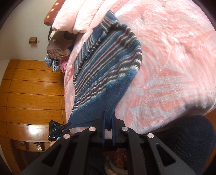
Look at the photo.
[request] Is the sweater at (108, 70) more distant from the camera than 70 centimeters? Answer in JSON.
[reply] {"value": false}
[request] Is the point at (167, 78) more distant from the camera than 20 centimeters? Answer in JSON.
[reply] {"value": false}
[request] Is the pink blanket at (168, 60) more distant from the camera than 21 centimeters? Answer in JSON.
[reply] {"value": false}
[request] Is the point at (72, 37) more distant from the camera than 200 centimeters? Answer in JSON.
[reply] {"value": false}
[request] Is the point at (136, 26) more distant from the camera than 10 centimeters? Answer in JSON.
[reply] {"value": true}
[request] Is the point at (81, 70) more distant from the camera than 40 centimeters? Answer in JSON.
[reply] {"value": true}
